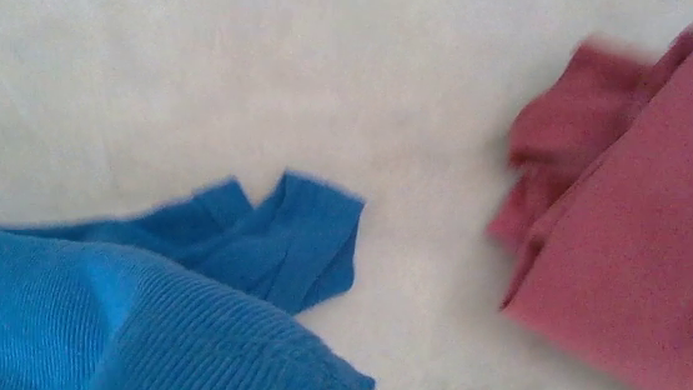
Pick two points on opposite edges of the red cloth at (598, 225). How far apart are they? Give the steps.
Physical span ≈ 17.5 cm
Edges: (598, 45), (598, 366)
Apparent span = 366 − 45 = 321 px
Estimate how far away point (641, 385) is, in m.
0.237
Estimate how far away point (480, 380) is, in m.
0.271
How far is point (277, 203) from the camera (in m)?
0.278
